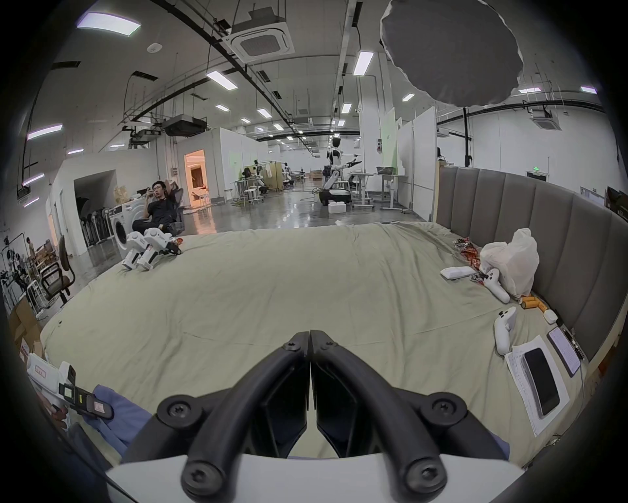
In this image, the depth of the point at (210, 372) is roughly 253 millimeters.
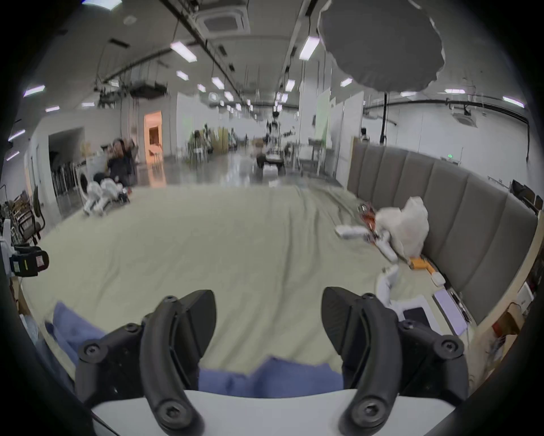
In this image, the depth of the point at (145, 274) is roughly 316 millimeters.
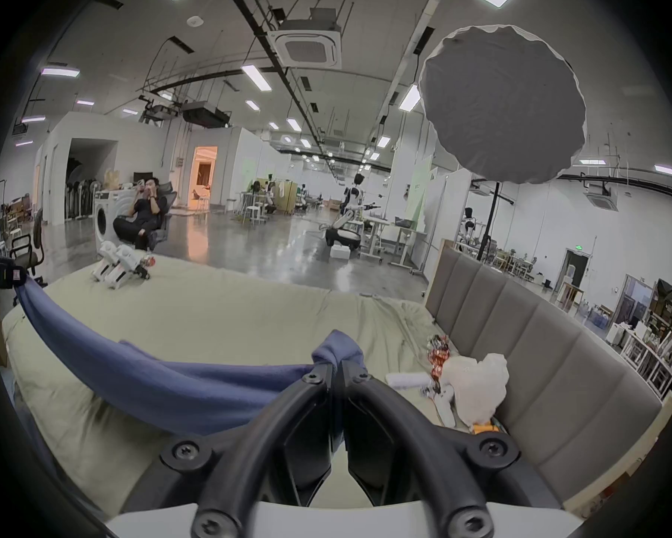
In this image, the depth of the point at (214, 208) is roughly 6018 millimeters.
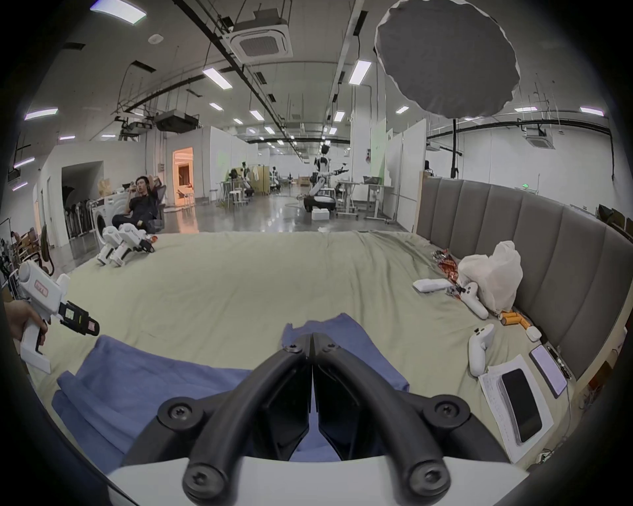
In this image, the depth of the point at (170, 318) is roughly 335 millimeters.
